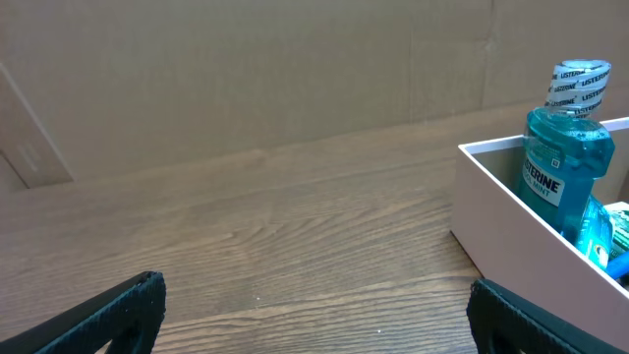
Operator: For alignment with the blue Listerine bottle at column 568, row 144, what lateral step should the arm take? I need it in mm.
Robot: My estimate is 179 millimeters to the right.
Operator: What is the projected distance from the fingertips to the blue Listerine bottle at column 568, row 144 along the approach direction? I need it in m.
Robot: I'd say 0.141 meters.
